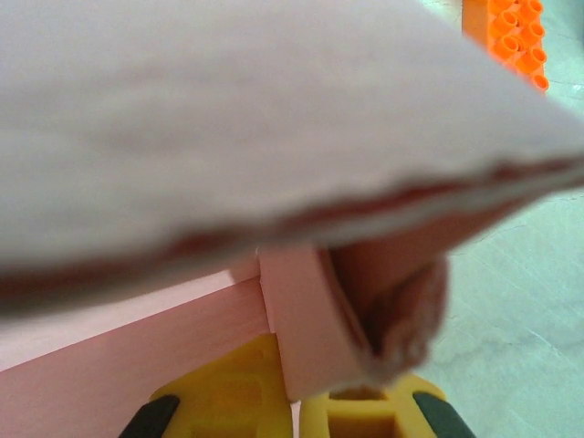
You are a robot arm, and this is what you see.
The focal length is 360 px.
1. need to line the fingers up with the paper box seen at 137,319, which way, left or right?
Left.
